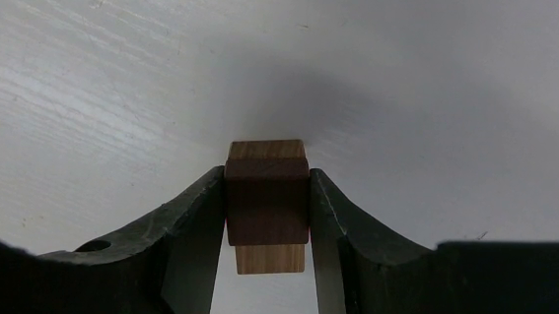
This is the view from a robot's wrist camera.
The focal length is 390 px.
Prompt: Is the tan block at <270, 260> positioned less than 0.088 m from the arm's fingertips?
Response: yes

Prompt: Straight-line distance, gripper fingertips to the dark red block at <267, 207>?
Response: 1.5 cm

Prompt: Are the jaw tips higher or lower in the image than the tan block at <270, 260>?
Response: higher

